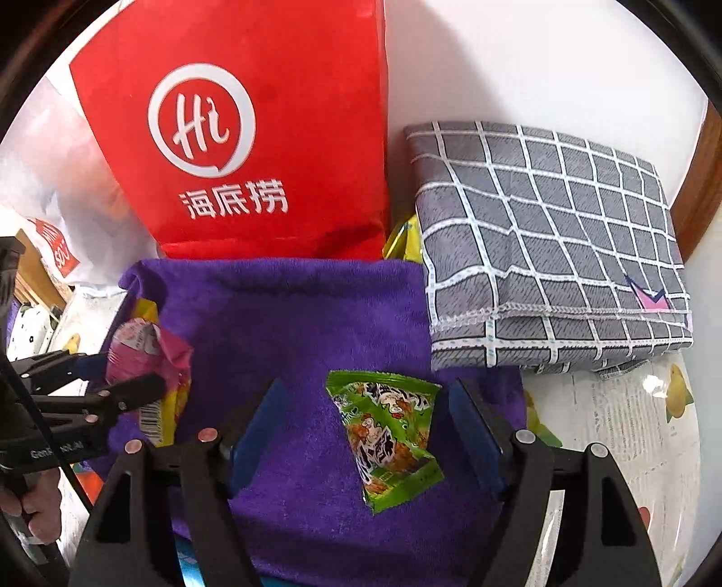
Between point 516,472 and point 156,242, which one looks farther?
point 156,242

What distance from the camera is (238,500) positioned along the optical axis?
5.30 inches

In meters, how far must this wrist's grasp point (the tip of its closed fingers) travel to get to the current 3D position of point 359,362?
0.057

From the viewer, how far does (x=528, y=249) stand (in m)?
0.166

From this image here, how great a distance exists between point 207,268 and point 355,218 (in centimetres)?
13.8

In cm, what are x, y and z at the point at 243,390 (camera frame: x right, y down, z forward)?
(-8.9, 6.0, 18.1)

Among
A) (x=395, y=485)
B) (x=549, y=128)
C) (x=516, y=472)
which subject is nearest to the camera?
(x=516, y=472)

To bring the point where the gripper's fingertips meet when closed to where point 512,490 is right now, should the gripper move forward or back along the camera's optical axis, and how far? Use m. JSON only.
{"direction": "back", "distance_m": 0.078}

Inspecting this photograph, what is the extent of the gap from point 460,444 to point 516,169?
22.9 cm

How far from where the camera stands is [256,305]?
221 mm

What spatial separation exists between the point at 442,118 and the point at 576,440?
30.2 centimetres

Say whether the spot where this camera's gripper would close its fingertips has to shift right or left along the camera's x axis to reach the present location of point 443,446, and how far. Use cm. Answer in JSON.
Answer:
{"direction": "right", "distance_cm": 4.6}

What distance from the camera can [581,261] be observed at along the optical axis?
164mm

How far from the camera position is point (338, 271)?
0.658ft

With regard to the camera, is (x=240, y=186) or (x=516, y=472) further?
(x=240, y=186)

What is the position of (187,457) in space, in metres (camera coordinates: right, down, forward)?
(-0.049, 0.041, 0.056)

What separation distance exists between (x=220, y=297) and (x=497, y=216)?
0.778 ft

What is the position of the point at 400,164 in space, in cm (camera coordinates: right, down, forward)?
(3.3, -13.5, 23.8)

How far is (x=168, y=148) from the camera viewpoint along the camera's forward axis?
13.0cm

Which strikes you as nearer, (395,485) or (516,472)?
(516,472)

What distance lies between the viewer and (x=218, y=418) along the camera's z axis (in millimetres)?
168

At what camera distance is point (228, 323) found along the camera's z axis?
21.3 cm

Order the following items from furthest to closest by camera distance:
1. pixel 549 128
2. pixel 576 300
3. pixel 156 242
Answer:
pixel 156 242
pixel 549 128
pixel 576 300

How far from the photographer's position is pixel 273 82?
0.104m

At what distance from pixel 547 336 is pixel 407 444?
0.098 m

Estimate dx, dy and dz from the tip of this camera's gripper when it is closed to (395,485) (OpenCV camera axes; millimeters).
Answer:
(13, 49, -16)

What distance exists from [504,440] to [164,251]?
0.307 metres
